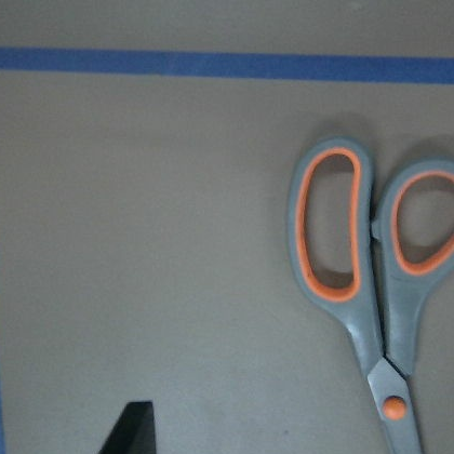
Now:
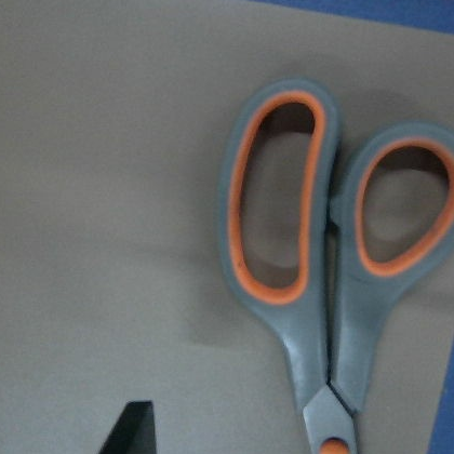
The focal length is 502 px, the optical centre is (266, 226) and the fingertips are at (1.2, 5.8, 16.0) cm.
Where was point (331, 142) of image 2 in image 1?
[367, 182]
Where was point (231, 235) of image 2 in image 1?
[300, 254]
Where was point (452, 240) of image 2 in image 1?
out of view
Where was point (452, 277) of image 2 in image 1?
out of view
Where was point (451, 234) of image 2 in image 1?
out of view
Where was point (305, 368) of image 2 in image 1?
[366, 346]
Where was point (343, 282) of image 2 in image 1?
[387, 282]
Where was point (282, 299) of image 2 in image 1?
[343, 298]
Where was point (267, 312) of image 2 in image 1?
[332, 308]
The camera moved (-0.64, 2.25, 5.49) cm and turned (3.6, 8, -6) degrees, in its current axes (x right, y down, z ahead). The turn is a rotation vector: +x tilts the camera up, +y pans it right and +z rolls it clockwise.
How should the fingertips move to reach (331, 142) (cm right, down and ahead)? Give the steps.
In image 1: (367, 182)
Lens distortion: small
Without the rotation = (367, 182) rotated by (-3.6, -8, 6) degrees = (298, 221)
Shift in y = 221 - 142 = 79 px
Pixels from centre = 221 - 226 = -5 px
Depth = (focal length * move down - pixels from centre * move ahead) / shift = (502 * 2.25 - (-5) * 5.49) / 79 = (1129.5 - (-27.45)) / 79 = 1156.95 / 79 = 14.6 cm
Right of the camera = (x - centre x) * depth / focal length = (331 - 266) * 14.6 / 502 = 1.9 cm
Down from the camera = (y - centre y) * depth / focal length = (142 - 226) * 14.6 / 502 = -2.4 cm
From the fingertips = (right, down, depth) - fingertips = (1.9, -2.4, 14.6) - (1.2, 5.8, 16.0) = (0.7, -8.2, -1.4) cm
Between the fingers? no
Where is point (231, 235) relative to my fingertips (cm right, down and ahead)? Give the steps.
In image 1: (300, 254)
Lens distortion: small
Without the rotation = (300, 254) rotated by (-3.6, -8, 6) degrees = (225, 286)
Shift in y = 286 - 235 = 51 px
Pixels from centre = 286 - 226 = 60 px
Depth = (focal length * move down - pixels from centre * move ahead) / shift = (502 * 2.25 - 60 * 5.49) / 51 = (1129.5 - 329.4) / 51 = 800.1 / 51 = 15.7 cm
Right of the camera = (x - centre x) * depth / focal length = (231 - 266) * 15.7 / 502 = -1.1 cm
Down from the camera = (y - centre y) * depth / focal length = (235 - 226) * 15.7 / 502 = 0.3 cm
From the fingertips = (right, down, depth) - fingertips = (-1.1, 0.3, 15.7) - (1.2, 5.8, 16.0) = (-2.3, -5.5, -0.3) cm
Between the fingers? no
